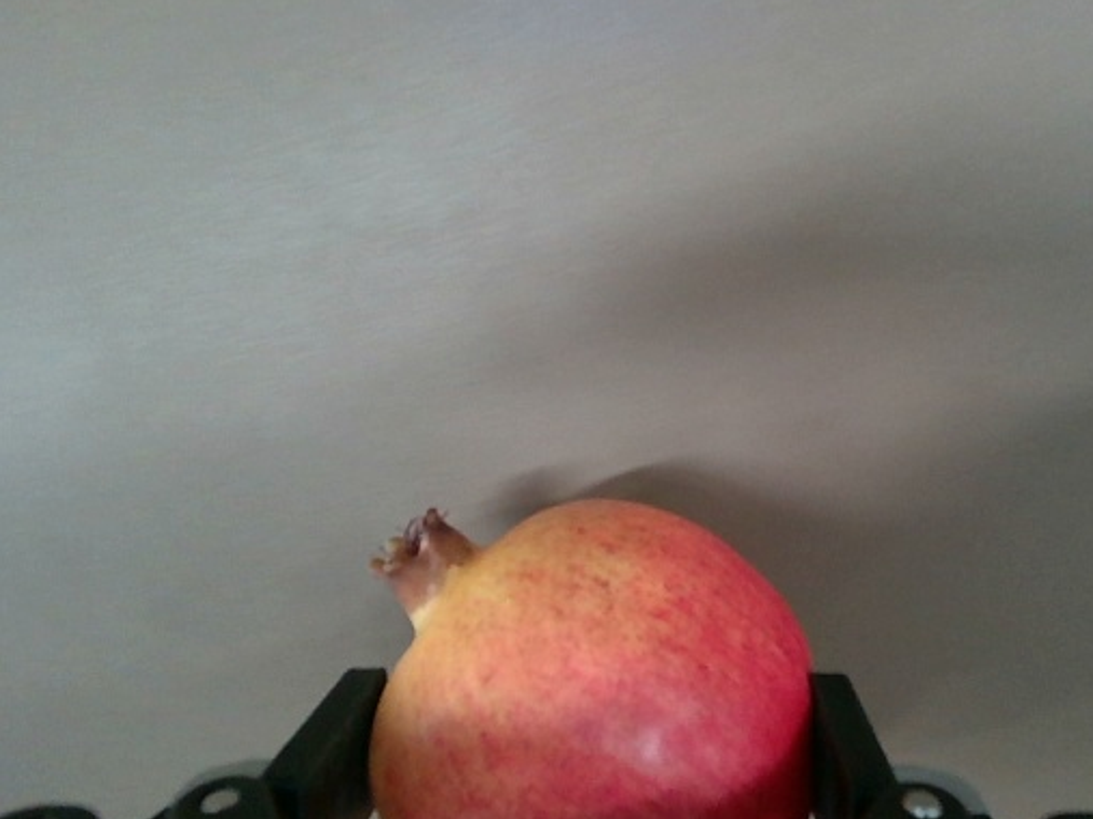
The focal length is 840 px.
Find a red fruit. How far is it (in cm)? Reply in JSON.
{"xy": [589, 742], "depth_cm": 12.0}
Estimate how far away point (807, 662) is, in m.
0.15
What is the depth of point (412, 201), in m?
0.17
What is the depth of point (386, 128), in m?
0.17
